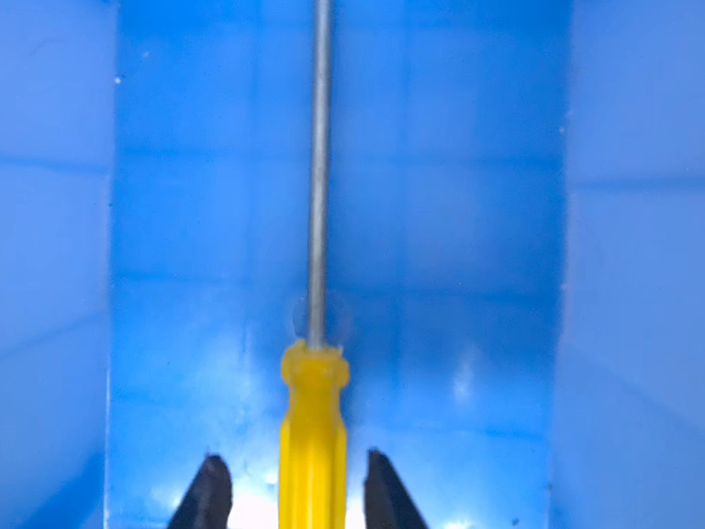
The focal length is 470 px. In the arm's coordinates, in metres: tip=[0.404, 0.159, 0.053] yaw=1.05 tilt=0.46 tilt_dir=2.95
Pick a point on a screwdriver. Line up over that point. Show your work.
Screwdriver: at (317, 241)
Where the gripper would land: (299, 442)
Offset right in the picture ~ 0.002 m
Offset up in the picture ~ 0.040 m
Picture right, in the arm's axes = (cos(yaw), sin(yaw)) = (cos(1.05), sin(1.05)) = (0.498, 0.867)
Picture up, in the arm's axes = (-sin(yaw), cos(yaw)) = (-0.867, 0.498)
Move = offset right * picture right + offset up * picture up = 0.002 * (0.498, 0.867) + 0.040 * (-0.867, 0.498) = (-0.034, 0.022) m
New position = tip + move = (0.404, 0.159) + (-0.034, 0.022) = (0.370, 0.181) m
Length of the move = sqrt((-0.034)**2 + 0.022**2) = 0.040 m
Lined up to begin with (within 0.02 m)? 0.040 >= 0.02, so no
